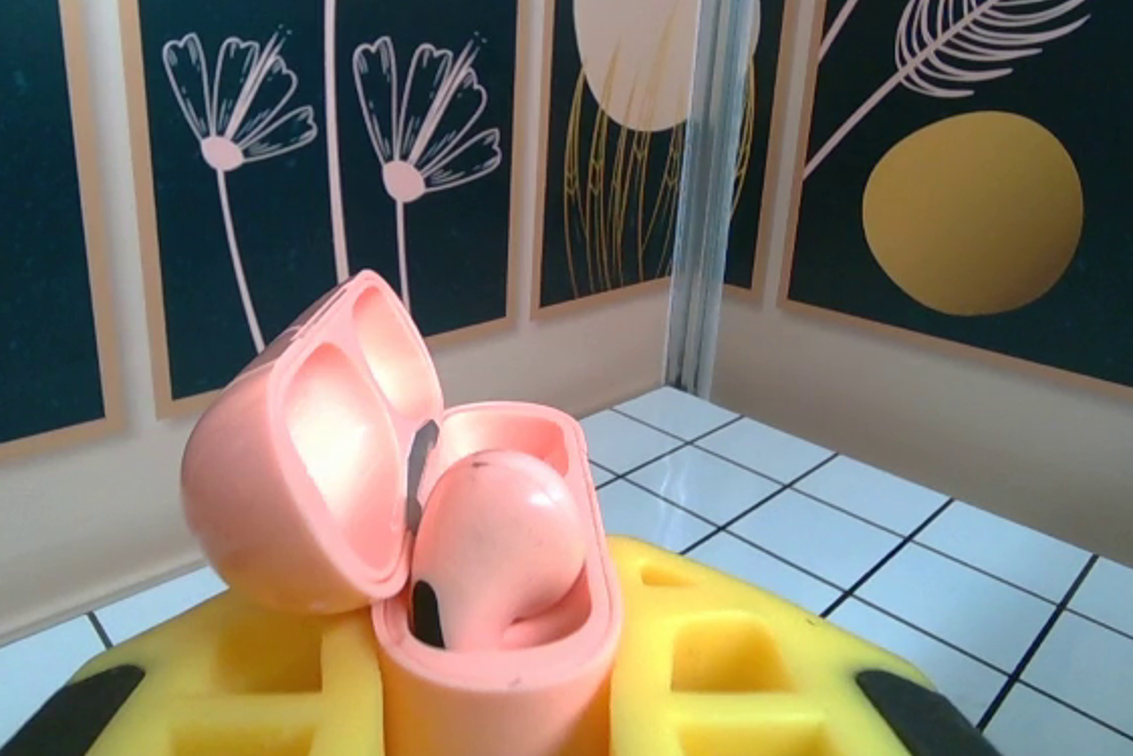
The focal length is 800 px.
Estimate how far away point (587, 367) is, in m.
0.831
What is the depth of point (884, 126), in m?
0.735
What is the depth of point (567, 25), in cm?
70.4
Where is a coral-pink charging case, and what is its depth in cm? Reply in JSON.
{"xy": [297, 456], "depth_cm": 6.8}
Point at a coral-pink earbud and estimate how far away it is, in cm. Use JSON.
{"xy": [498, 555], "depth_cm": 7.2}
